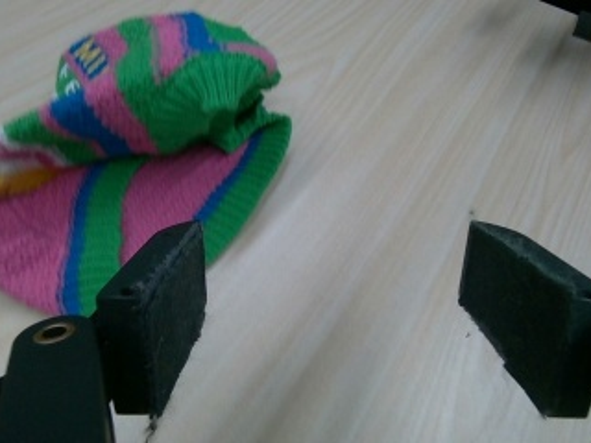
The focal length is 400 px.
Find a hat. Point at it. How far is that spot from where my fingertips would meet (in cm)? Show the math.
Where the fingertips would meet: at (333, 248), depth ≈ 11.4 cm
Hat: at (120, 157), depth ≈ 20.8 cm
Forward = object depth - fingertip depth = 20.8 - 11.4 = 9.4 cm
Right of the fingertips ≈ -10.2 cm
Down from the fingertips ≈ -4.1 cm
Straight-line distance = √(forward² + right² + down²) = √(9.4² + (-10.2)² + (-4.1)²) = 14.5 cm
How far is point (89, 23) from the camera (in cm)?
28.5
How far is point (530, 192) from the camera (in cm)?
23.7
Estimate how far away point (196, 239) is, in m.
0.093
